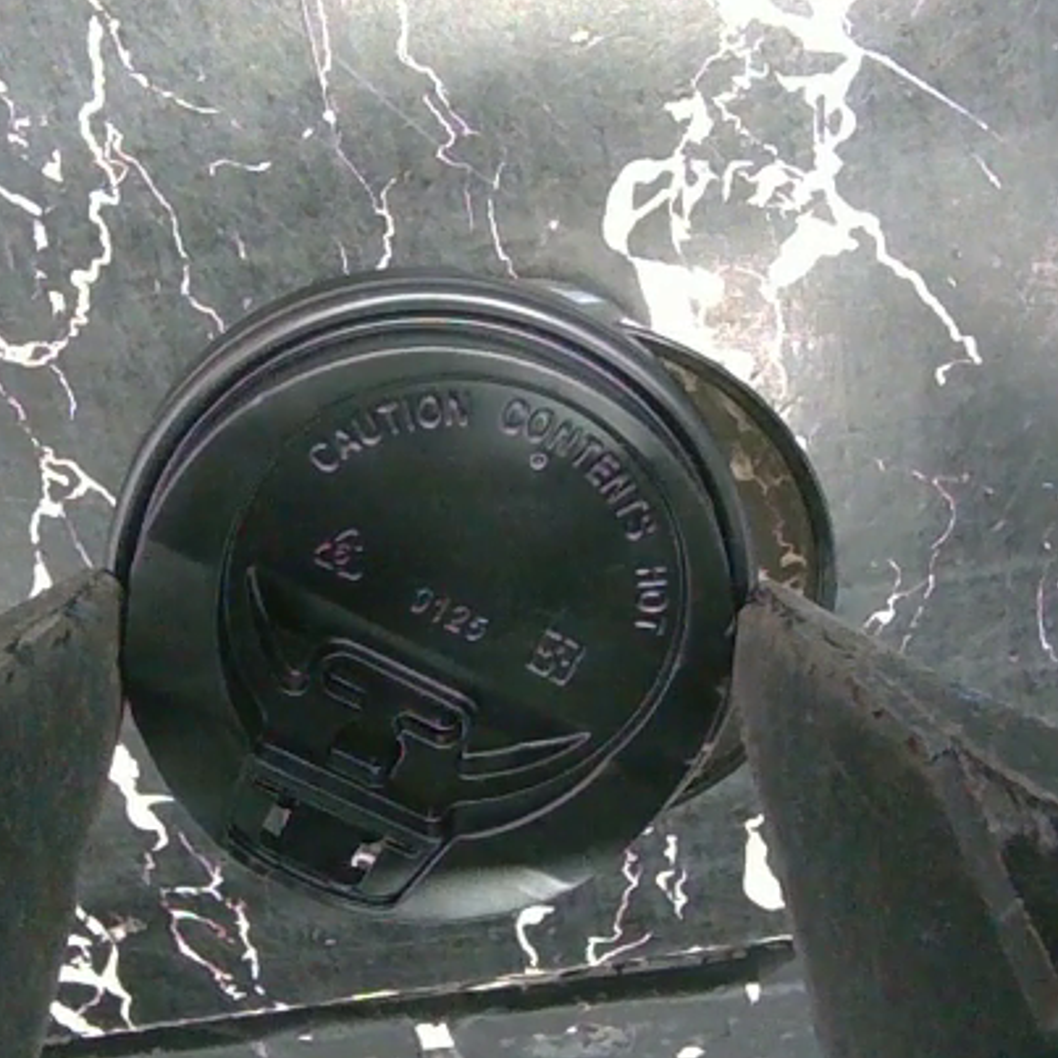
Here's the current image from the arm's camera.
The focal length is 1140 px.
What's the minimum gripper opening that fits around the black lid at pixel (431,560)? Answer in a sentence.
From the image, the width of the black lid at pixel (431,560) is estimated at 76 millimeters.
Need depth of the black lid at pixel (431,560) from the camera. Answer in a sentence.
The depth of the black lid at pixel (431,560) is 134 millimeters.
